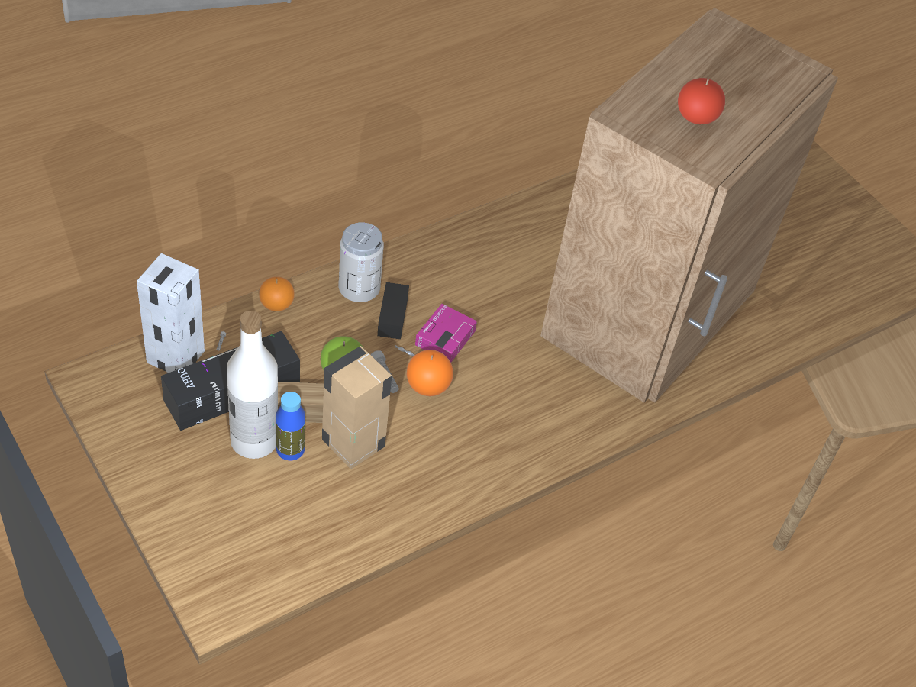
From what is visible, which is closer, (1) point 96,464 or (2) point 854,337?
(1) point 96,464

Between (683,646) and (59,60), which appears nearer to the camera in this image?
(683,646)

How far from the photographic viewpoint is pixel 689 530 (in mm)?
3002

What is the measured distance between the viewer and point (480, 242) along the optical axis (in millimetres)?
2560

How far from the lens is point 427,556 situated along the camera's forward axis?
114.13 inches

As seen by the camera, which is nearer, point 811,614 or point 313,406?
point 313,406

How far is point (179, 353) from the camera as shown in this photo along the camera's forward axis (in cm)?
224.5

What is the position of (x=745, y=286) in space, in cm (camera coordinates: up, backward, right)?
(10.0, -245.4, 50.8)

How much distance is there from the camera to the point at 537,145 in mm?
3732

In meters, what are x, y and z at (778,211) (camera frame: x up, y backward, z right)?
(0.223, -2.338, 0.540)

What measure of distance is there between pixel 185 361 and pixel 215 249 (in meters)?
1.14

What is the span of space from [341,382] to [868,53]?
263.9cm

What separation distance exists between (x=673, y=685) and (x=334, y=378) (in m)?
1.11

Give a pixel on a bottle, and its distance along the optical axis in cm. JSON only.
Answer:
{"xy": [290, 427], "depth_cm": 214.7}

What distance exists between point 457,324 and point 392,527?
40.8cm

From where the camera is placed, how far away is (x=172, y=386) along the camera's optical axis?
7.225ft

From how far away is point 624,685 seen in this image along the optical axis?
2756 mm

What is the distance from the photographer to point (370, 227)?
237.0cm
